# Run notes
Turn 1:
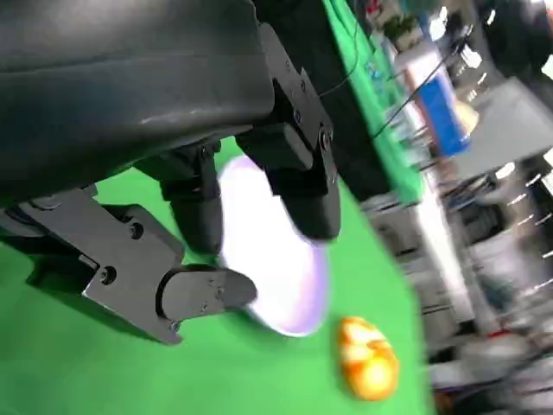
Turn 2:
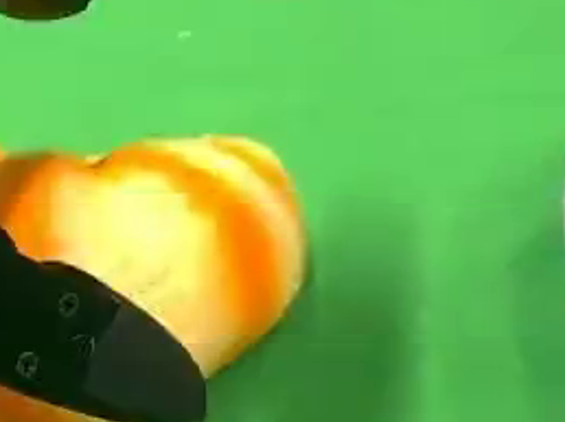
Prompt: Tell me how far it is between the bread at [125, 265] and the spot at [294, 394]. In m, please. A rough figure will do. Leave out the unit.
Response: 0.05

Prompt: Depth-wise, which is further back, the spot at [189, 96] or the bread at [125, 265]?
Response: spot at [189, 96]

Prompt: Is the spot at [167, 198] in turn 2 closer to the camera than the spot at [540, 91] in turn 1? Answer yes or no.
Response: yes

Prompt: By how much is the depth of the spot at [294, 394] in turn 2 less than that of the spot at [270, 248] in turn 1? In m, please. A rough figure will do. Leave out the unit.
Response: 0.20

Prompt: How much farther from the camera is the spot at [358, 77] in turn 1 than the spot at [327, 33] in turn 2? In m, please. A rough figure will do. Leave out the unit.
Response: 0.43

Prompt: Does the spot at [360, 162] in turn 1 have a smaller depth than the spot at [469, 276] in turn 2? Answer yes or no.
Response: no

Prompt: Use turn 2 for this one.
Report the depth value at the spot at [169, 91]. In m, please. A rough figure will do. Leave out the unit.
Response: 0.31

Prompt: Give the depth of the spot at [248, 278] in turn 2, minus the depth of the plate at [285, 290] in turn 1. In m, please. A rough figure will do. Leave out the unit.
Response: -0.20

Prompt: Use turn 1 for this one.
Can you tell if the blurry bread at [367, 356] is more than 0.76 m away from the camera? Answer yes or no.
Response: no

